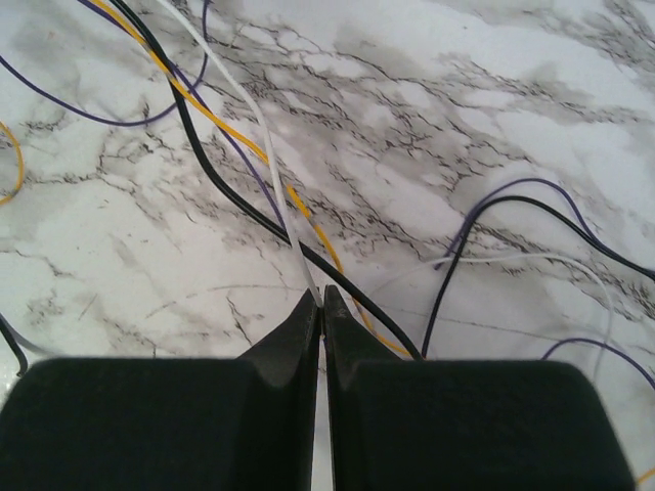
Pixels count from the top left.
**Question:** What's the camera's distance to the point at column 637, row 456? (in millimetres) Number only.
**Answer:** 185

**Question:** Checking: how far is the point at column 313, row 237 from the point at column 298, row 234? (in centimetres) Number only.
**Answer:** 0.8

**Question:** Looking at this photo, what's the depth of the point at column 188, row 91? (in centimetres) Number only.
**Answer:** 21.3

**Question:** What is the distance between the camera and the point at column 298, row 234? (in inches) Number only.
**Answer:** 7.8

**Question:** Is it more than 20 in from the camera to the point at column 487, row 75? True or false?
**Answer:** False.

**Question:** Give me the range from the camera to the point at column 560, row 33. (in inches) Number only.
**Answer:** 9.6

